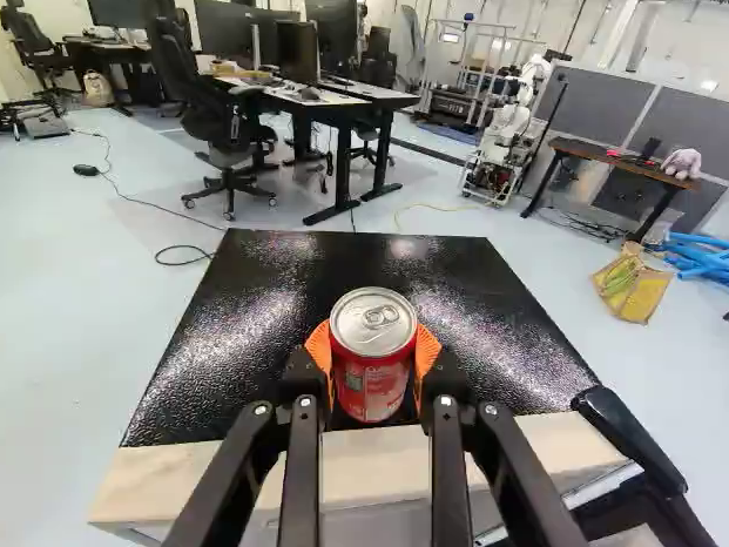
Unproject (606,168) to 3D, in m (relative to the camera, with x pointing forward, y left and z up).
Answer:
(2.574, -2.265, 0.984)

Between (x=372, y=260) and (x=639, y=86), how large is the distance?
3349mm

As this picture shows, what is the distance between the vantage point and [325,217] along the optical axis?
7.290ft

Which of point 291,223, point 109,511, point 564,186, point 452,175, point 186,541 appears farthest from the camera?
point 452,175

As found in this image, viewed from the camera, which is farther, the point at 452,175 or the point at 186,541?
the point at 452,175

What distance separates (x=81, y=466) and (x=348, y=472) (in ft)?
3.661

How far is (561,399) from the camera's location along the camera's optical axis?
11.08 inches

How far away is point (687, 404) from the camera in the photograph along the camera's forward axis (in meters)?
1.195

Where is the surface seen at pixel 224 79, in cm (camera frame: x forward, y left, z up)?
(186.3, 88.4, 123.1)

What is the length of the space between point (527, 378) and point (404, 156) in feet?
12.762

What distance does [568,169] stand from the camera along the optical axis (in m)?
2.784

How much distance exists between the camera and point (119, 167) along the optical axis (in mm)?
2543

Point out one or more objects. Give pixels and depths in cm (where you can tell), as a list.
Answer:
- wheeled chair [222, 112]: 164.5 cm
- black-legged desk [341, 99]
- round red can [375, 389]: 18.8 cm

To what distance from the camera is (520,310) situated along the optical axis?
38.8cm

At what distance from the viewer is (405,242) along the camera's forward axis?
0.503m

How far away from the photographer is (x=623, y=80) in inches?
92.19

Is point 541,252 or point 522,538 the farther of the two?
point 541,252

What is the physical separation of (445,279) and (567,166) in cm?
321.6
